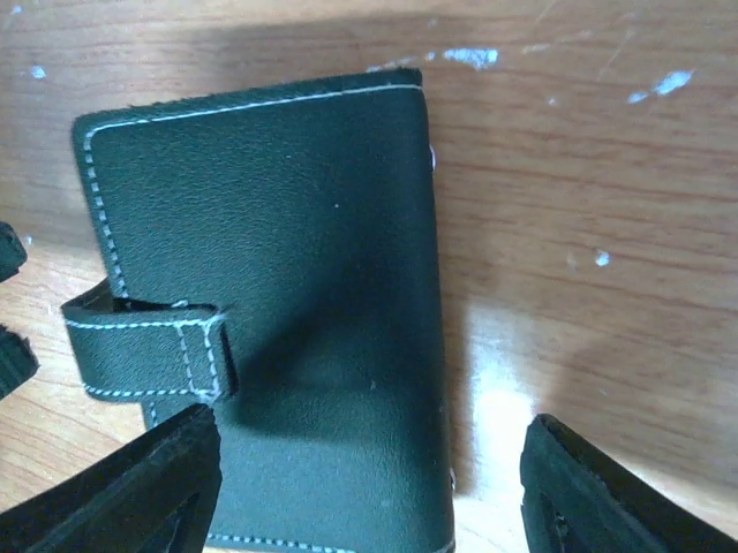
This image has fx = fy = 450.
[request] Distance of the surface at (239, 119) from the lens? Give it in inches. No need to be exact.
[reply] 3 inches.
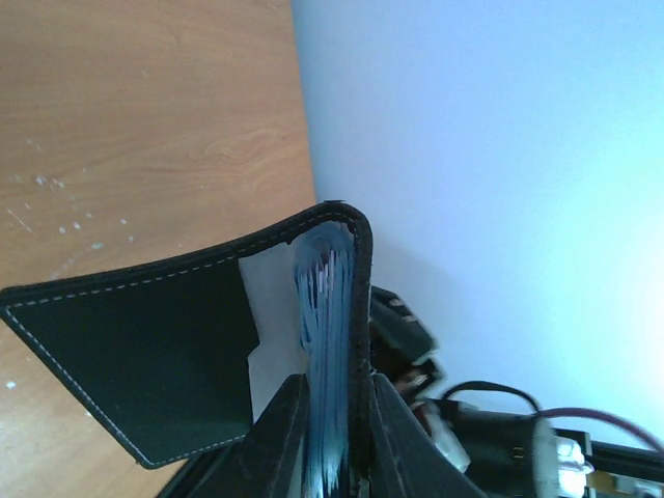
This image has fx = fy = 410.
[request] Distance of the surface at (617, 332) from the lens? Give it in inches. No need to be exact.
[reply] 27 inches.
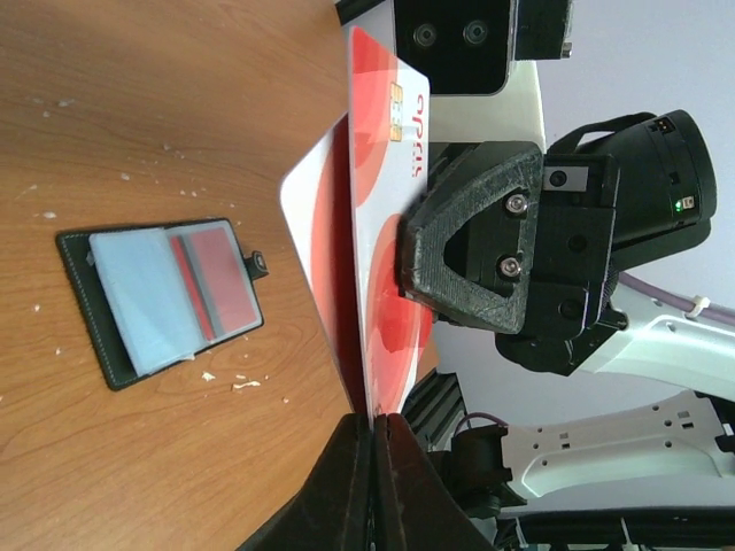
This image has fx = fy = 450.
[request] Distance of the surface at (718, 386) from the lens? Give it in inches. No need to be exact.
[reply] 12 inches.
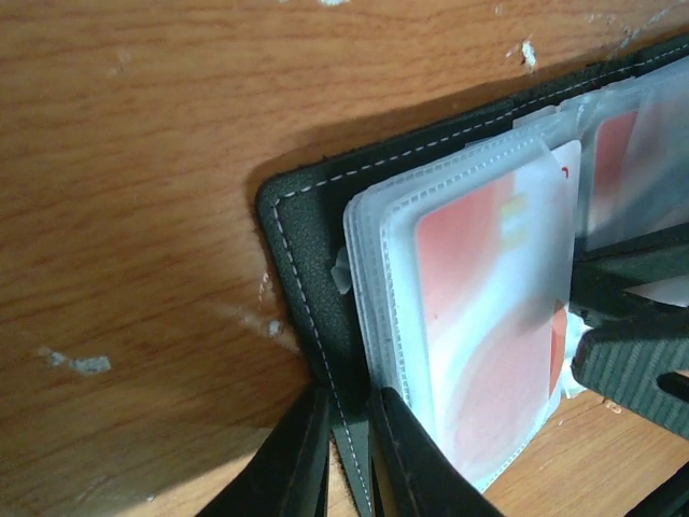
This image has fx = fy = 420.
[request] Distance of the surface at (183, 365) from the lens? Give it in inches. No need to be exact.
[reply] 3 inches.
